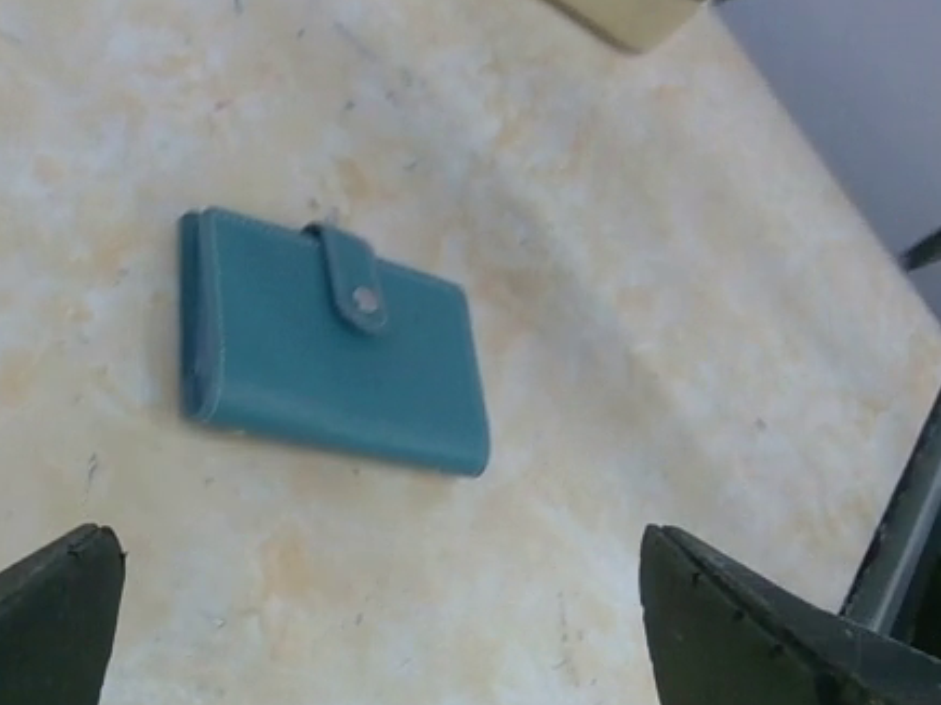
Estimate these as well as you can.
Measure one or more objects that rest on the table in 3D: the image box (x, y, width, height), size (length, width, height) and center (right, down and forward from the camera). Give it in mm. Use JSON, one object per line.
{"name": "teal leather wallet", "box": [180, 208, 309, 268], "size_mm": [105, 75, 23], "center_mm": [-43, -2, 300]}

